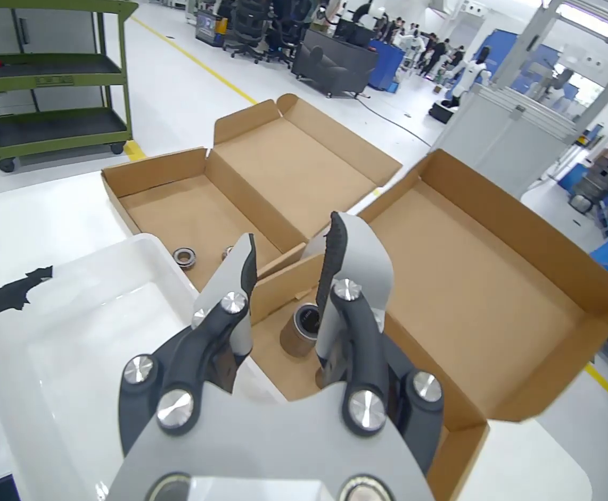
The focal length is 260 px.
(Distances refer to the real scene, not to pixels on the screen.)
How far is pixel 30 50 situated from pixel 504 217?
1.907 meters

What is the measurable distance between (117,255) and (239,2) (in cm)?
377.3

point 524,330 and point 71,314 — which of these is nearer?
point 71,314

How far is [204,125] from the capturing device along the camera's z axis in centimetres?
172.9

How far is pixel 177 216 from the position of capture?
0.455 meters

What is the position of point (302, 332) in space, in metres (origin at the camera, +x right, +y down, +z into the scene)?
(-0.004, 0.102, 0.324)

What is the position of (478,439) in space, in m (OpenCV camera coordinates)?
(0.207, 0.225, 0.310)

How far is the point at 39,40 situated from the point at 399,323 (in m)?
1.848

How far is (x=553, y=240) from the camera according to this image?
339 mm

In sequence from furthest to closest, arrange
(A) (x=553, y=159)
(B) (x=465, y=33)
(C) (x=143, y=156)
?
(B) (x=465, y=33) → (A) (x=553, y=159) → (C) (x=143, y=156)

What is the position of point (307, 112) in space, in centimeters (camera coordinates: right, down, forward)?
(0.7, -32.8, 58.3)

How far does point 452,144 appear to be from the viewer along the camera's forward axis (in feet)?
7.793

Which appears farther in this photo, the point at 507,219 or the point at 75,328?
the point at 507,219

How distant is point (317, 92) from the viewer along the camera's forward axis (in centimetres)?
299.0

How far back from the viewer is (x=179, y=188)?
1.640ft

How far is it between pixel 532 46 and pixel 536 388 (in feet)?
9.176

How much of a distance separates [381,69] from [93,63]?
3669 mm

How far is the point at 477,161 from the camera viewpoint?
2.329 metres

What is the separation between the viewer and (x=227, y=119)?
50.7 centimetres

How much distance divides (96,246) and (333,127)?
0.516 m

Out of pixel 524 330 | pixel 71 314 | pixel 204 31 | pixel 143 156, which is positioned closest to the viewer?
pixel 71 314

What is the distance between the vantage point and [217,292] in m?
0.091

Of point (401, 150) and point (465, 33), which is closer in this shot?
point (401, 150)
